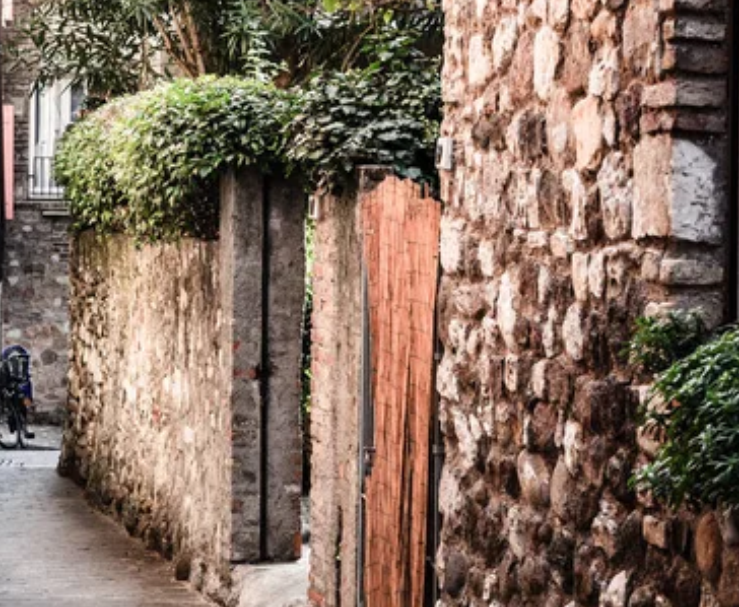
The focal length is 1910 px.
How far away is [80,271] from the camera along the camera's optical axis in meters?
18.3

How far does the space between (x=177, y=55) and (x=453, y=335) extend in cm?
1300

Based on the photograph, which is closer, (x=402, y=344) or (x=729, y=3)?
(x=729, y=3)

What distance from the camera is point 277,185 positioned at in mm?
11286

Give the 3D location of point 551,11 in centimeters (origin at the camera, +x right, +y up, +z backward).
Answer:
(54, 87, -565)

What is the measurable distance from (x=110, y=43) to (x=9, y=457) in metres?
4.58

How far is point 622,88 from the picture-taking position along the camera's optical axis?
16.4 ft

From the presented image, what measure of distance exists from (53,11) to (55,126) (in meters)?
10.0

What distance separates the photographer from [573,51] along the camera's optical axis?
5427 millimetres

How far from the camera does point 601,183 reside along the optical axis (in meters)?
5.16

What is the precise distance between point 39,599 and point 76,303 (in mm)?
7098

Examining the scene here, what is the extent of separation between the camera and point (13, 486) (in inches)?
699

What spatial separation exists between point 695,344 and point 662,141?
1.66 feet

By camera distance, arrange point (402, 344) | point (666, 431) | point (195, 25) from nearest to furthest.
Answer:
point (666, 431) < point (402, 344) < point (195, 25)

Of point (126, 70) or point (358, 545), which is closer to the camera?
point (358, 545)

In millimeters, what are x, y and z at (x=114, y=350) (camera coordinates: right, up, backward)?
(-2186, -401, -16345)

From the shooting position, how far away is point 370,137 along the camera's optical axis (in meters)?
9.26

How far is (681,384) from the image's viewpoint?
4.29 m

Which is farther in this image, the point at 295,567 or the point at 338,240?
the point at 295,567

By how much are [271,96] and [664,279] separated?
23.5 ft

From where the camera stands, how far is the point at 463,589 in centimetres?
683

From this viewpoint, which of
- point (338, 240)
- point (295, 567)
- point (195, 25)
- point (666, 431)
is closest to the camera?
point (666, 431)

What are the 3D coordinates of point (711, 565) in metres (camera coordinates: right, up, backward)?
(0.76, -0.58, -4.29)
